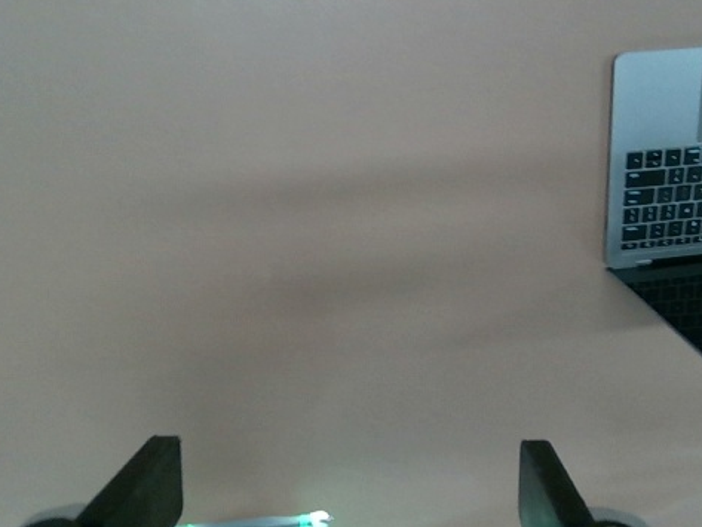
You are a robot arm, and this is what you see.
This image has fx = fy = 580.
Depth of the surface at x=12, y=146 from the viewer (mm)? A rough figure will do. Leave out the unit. 513
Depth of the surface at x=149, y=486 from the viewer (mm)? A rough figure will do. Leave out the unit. 135
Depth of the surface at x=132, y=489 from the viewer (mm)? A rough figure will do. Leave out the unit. 128
